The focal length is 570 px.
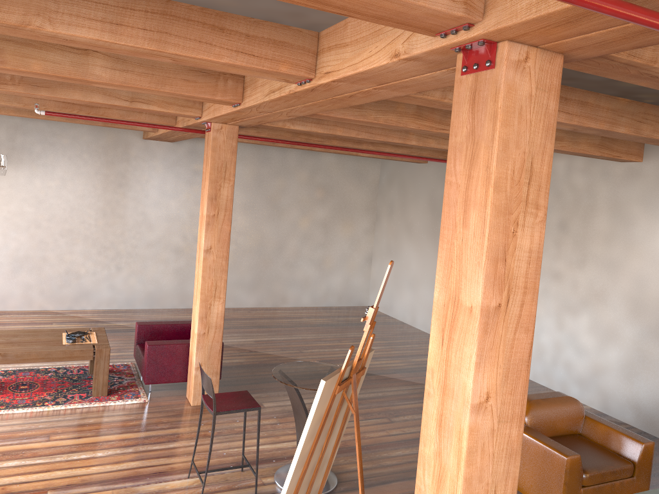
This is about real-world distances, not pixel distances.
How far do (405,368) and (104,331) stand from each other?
4119 millimetres

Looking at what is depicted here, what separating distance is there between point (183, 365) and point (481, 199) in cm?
516

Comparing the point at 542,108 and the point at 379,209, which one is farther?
the point at 379,209

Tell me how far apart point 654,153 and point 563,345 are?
9.07ft

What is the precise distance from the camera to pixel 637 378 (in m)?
6.72

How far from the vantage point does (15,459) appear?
15.7ft

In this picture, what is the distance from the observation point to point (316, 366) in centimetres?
501

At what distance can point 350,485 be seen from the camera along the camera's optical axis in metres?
4.83

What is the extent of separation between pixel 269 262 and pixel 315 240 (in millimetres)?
1074

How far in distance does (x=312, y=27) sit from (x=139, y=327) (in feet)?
16.7

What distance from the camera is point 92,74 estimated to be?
4.16 metres

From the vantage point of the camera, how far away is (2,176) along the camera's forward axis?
30.6 ft

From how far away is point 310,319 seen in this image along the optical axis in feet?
35.4

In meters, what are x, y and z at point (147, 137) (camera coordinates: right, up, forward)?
(-3.07, 1.41, 9.61)

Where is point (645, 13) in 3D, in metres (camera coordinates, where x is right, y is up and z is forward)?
(0.86, 0.56, 1.55)

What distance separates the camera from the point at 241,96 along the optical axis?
4648mm

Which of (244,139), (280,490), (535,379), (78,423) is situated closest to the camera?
(280,490)

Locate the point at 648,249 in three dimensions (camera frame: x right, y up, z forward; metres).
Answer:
(3.74, -0.34, 6.68)

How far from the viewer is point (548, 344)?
794 cm

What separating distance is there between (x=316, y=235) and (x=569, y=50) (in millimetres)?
9798

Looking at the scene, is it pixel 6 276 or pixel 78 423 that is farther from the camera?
pixel 6 276

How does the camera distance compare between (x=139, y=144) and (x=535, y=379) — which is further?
(x=139, y=144)

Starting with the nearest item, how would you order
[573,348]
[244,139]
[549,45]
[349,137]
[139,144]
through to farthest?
[549,45] → [349,137] → [573,348] → [244,139] → [139,144]
